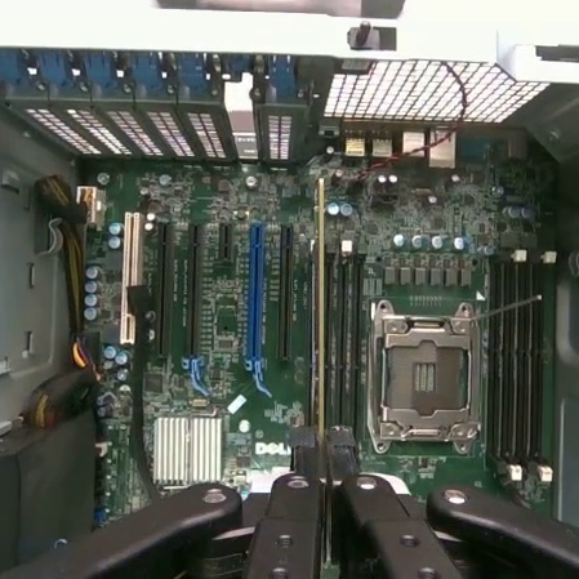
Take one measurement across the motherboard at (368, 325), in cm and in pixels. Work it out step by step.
Actual span ~ 31.4 cm
Edges: (92, 331), (552, 322)
Span in pixels = sqrt((552 - 92)**2 + (331 - 322)**2) = 460 px
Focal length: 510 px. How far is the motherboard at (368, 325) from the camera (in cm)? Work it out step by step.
Distance = focal length * actual span / span in pixels = 510 * 31.4 / 460 = 34.8 cm
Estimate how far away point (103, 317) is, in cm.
34.0
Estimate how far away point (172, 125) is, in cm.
27.2
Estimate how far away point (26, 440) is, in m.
0.243
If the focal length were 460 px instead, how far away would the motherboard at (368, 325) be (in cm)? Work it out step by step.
Distance = focal length * actual span / span in pixels = 460 * 31.4 / 460 = 31.4 cm
